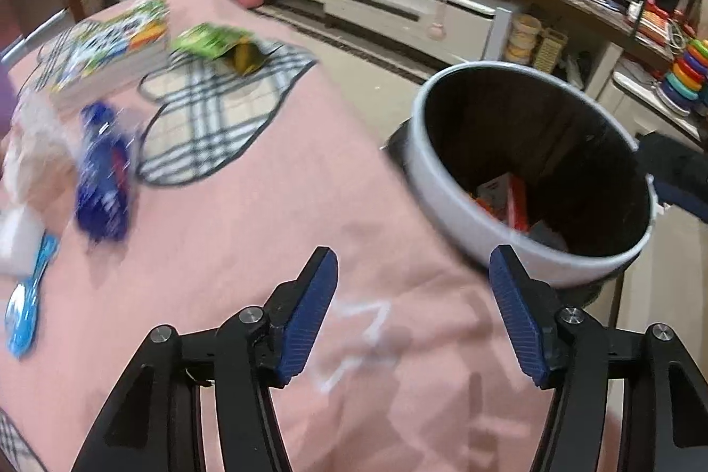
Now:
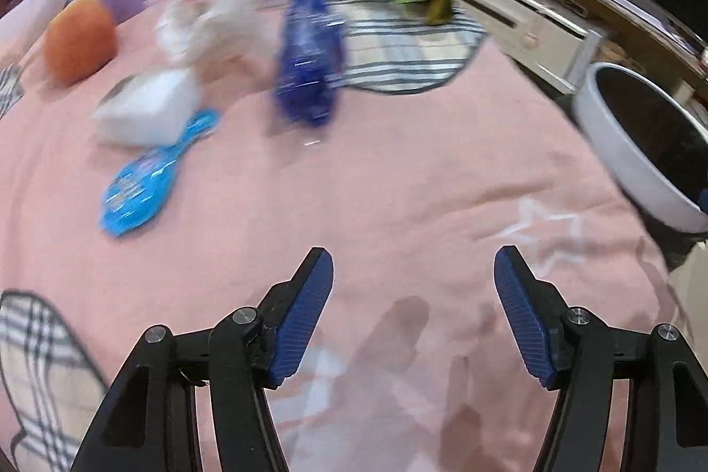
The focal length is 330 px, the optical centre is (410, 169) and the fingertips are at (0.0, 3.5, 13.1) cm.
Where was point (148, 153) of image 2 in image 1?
[20, 284]
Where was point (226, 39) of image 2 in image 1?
[47, 165]
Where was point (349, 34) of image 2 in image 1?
[161, 114]
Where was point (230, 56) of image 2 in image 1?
[67, 169]
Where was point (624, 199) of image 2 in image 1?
[462, 266]
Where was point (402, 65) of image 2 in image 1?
[201, 142]
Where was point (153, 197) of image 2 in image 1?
[28, 324]
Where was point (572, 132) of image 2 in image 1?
[388, 184]
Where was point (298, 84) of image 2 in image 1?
[84, 210]
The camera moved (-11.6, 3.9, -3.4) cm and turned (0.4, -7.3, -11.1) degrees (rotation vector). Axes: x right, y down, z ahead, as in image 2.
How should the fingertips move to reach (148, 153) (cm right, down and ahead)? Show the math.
Same point in image 1: (20, 284)
Lens distortion: too large to triangulate
Depth by eye ≈ 15.4 cm
Right of the camera ≈ -15.9 cm
Down from the camera ≈ -1.0 cm
From the fingertips = (right, down, depth) − fingertips = (-15.9, -1.0, 15.4) − (0.0, 3.5, 13.1) = (-15.9, -4.5, 2.3) cm
Would closing now pinch that exact spot? no
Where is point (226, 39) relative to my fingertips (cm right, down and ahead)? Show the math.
Same point in image 1: (47, 165)
Lens distortion: too large to triangulate
Depth by eye ≈ 18.4 cm
Right of the camera ≈ -12.3 cm
Down from the camera ≈ -8.7 cm
From the fingertips = (right, down, depth) − fingertips = (-12.3, -8.7, 18.4) − (0.0, 3.5, 13.1) = (-12.3, -12.2, 5.3) cm
Would closing now pinch that exact spot? no
